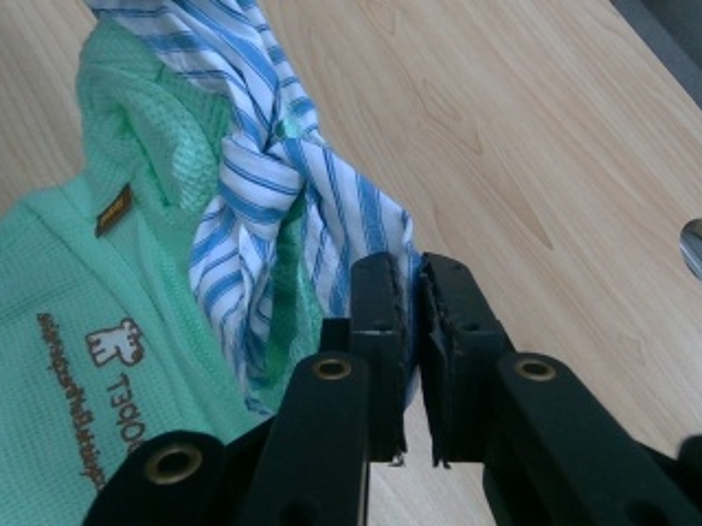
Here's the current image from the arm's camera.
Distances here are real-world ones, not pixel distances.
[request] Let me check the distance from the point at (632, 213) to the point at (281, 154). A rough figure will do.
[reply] 28 cm
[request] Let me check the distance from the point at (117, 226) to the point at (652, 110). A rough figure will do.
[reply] 35 cm
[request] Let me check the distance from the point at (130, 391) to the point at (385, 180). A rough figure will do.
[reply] 17 cm
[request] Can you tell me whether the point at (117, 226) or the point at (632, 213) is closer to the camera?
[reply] the point at (117, 226)
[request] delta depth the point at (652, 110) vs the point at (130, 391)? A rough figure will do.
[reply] 12 cm
